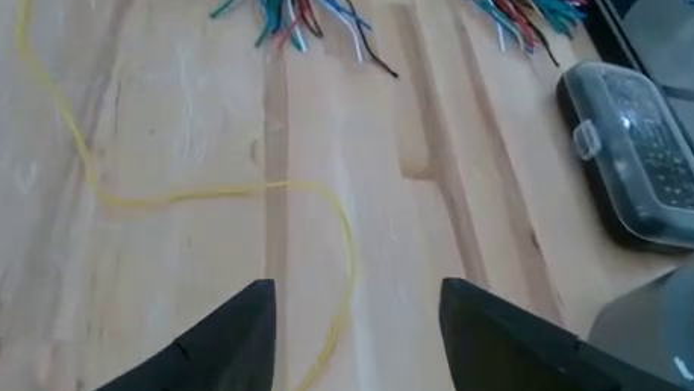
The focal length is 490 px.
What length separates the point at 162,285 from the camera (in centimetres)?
22.2

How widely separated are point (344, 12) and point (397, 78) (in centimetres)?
6.8

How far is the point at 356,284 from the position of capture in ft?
0.84

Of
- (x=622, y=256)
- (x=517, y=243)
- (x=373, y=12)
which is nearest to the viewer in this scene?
(x=517, y=243)

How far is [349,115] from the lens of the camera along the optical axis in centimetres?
32.1

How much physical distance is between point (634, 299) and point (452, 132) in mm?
147

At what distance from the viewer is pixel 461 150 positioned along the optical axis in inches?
13.18

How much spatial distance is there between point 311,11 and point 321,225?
177 millimetres

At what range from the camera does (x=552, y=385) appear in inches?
2.60

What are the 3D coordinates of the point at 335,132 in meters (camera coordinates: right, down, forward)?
(-0.008, -0.039, 0.309)

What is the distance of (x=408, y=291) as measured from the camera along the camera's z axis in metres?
0.26

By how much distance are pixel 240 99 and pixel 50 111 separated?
0.343ft

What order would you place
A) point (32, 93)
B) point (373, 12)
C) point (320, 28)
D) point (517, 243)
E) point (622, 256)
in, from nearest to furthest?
point (32, 93)
point (517, 243)
point (622, 256)
point (320, 28)
point (373, 12)

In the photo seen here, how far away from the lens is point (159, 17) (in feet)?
1.04

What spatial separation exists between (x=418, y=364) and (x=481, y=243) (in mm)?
89

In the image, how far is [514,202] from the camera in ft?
1.06

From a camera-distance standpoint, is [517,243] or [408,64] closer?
[517,243]

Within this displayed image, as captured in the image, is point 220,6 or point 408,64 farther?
point 408,64

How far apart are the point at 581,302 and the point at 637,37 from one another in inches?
90.35

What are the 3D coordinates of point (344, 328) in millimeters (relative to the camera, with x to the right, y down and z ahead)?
(-1, 65, 239)

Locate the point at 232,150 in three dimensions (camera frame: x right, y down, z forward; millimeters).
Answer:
(-65, -25, 277)

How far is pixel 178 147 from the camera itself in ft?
0.88

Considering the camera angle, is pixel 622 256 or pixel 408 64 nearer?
pixel 622 256
